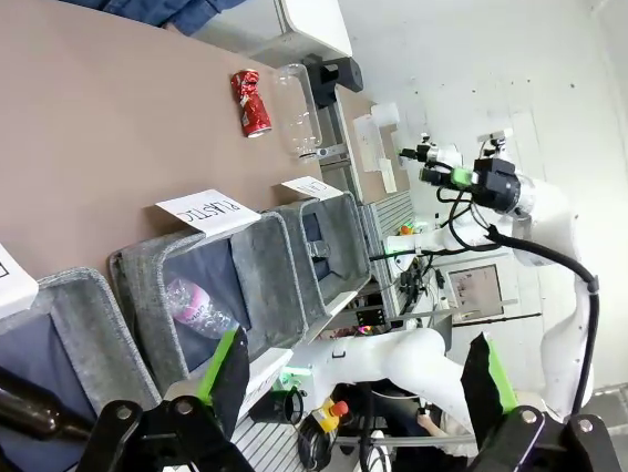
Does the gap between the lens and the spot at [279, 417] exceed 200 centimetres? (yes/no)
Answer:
no
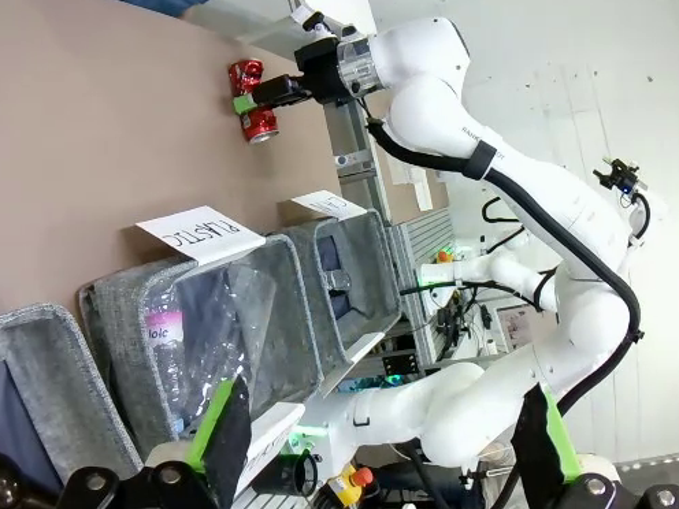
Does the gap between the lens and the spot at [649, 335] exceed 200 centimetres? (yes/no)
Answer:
yes
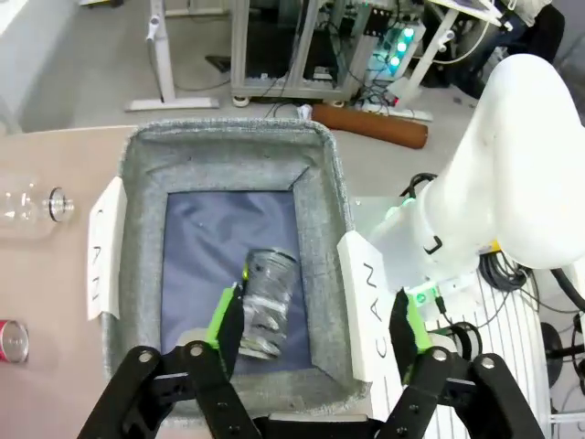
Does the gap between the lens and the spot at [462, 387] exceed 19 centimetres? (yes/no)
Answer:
no
